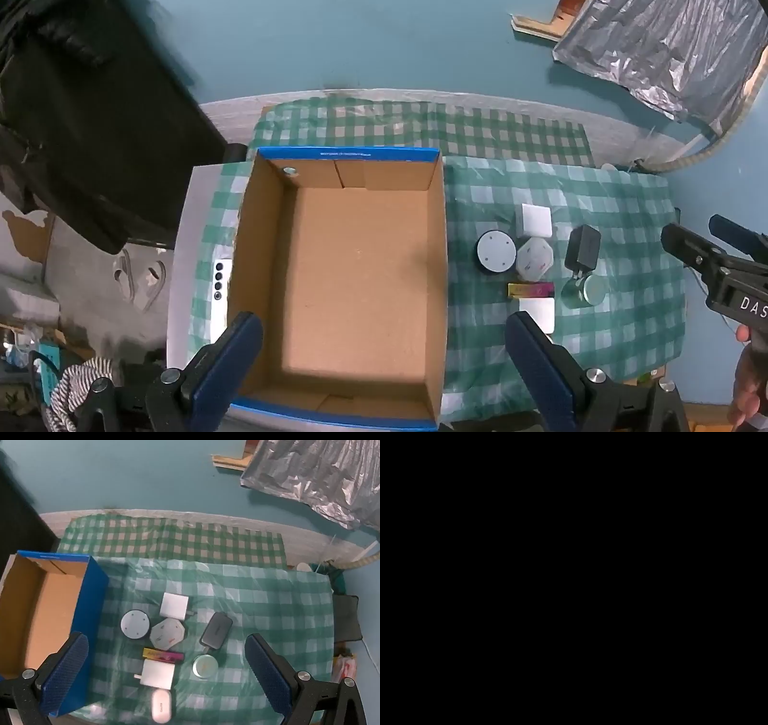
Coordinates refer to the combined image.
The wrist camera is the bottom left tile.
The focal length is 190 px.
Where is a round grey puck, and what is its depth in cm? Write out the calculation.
Pixel: (134, 624)
Edges: (135, 609), (135, 639)
Apparent span = 639 - 609 = 30 px
Physical span ~ 5.8 cm
Depth = focal length * physical span / apparent span = 190 * 5.8 / 30 = 36.7 cm
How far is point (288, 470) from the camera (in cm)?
47.2
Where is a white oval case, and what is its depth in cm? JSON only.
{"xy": [161, 702], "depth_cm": 29.9}
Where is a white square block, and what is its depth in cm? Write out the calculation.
Pixel: (174, 606)
Edges: (161, 603), (186, 608)
Apparent span = sqrt((186 - 161)**2 + (608 - 603)**2) = 25 px
Physical span ~ 5.0 cm
Depth = focal length * physical span / apparent span = 190 * 5.0 / 25 = 38.0 cm
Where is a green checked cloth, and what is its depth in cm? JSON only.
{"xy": [266, 603], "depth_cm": 38.1}
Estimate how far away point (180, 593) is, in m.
0.41
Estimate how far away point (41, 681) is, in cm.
6.0
